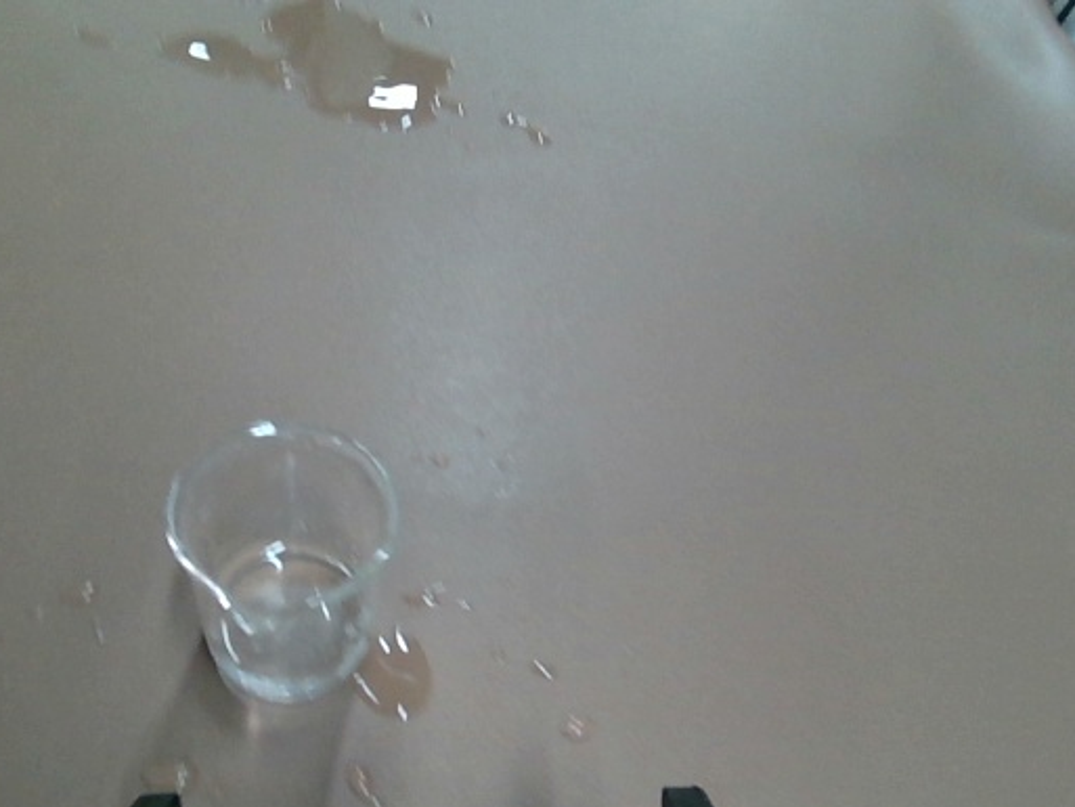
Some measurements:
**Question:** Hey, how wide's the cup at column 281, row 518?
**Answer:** 64 mm

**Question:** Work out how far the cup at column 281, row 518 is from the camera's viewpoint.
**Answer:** 249 mm

